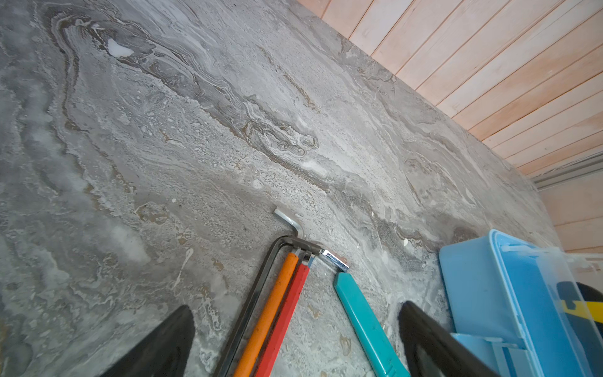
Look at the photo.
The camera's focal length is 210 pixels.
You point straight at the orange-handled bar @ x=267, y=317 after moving 22 mm to the left and 72 mm down.
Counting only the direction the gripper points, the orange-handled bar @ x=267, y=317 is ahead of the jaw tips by 50 mm.
